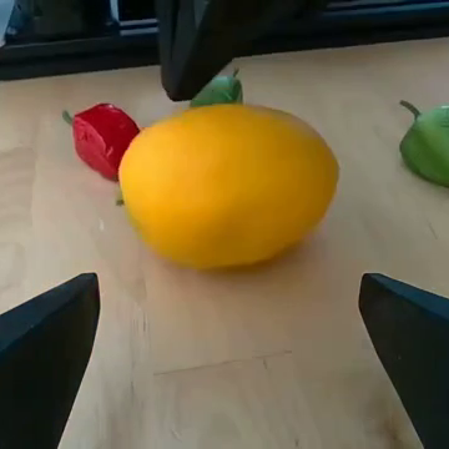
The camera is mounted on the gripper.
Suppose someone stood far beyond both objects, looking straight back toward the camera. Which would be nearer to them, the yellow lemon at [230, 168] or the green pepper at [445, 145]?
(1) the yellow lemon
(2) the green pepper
(2)

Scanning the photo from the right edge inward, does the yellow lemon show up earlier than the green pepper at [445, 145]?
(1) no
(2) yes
(1)

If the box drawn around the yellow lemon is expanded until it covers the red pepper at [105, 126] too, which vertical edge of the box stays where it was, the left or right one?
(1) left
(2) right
(2)

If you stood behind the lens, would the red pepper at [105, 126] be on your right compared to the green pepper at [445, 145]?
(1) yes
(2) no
(2)

